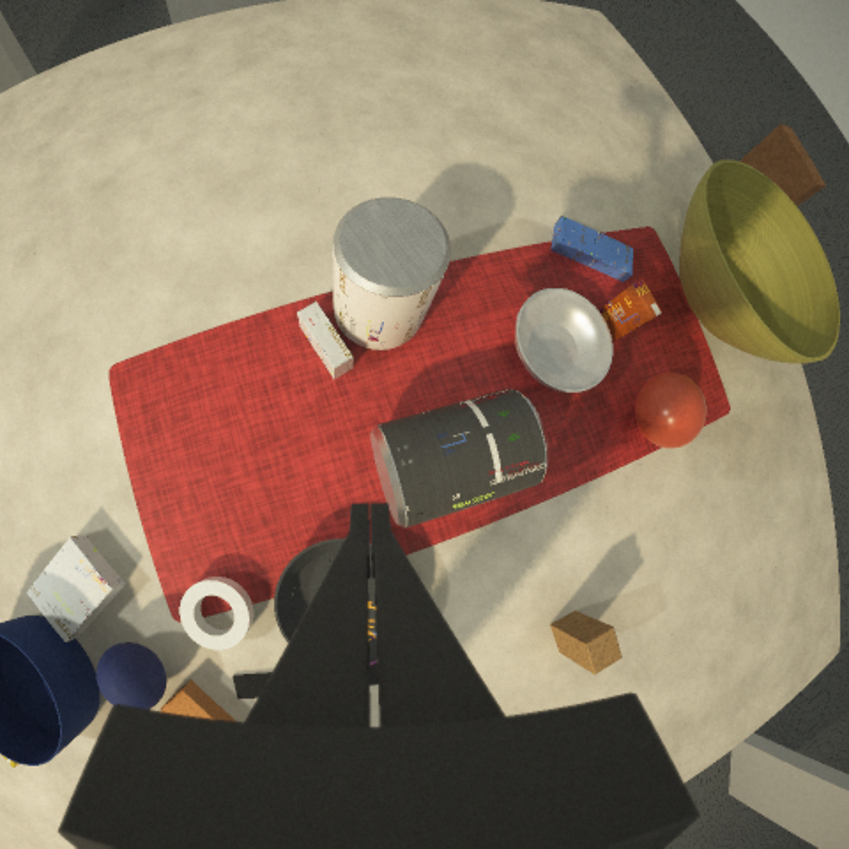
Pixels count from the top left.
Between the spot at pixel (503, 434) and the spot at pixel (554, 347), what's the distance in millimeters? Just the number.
136
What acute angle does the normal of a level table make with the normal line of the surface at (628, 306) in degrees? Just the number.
90
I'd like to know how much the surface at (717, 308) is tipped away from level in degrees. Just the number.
66
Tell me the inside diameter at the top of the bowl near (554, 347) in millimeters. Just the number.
87
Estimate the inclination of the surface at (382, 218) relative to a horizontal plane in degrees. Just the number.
0
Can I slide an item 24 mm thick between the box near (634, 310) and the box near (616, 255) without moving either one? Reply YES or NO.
YES.
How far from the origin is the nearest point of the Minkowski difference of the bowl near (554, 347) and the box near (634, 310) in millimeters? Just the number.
21
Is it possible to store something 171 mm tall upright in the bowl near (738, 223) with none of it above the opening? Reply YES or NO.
NO.
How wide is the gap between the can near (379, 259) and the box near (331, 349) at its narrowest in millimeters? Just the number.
9
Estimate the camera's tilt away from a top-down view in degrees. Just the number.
14
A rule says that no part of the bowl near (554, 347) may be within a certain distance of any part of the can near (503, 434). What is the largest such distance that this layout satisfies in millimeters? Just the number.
29
